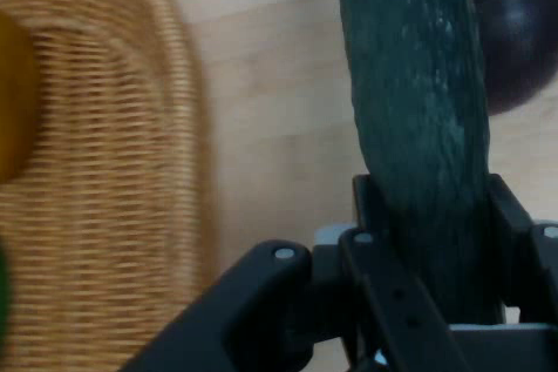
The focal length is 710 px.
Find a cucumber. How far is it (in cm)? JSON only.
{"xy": [414, 53], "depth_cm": 16.6}
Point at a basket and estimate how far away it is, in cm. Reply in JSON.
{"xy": [96, 225], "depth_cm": 36.4}
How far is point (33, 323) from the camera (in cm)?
36.1
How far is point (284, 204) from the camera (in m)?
0.349
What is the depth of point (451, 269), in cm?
17.0
